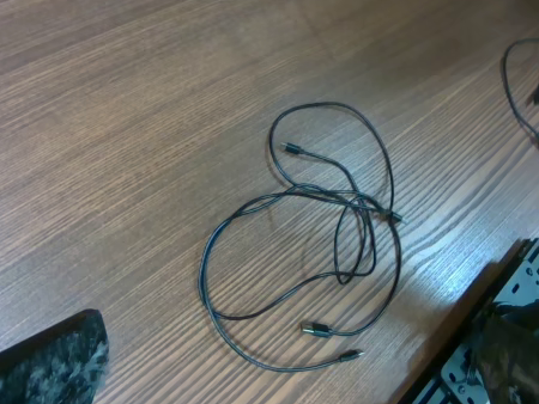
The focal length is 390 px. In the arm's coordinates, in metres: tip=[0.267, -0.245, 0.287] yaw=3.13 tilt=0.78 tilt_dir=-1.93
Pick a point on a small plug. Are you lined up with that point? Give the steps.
Small plug: at (314, 328)
Going straight down, the gripper lands at: (194, 306)
Gap right in the image ≈ 0.124 m
Gap up in the image ≈ -0.022 m
Image right, in the arm's axes = (cos(yaw), sin(yaw)) = (cos(3.13), sin(3.13)) = (-1.000, 0.012)
Image up, in the arm's axes = (-sin(yaw), cos(yaw)) = (-0.012, -1.000)
Move = gap right × image right + gap up × image up = 0.124 × (-1.000, 0.012) + (-0.022) × (-0.012, -1.000) = (-0.124, 0.023) m
Goal = tip + move = (0.267, -0.245) + (-0.124, 0.023) = (0.143, -0.222) m
Length of the move = √((-0.124)² + 0.023²) = 0.126 m
Lined up (within 0.02 m)? 0.126 ≥ 0.02, so no
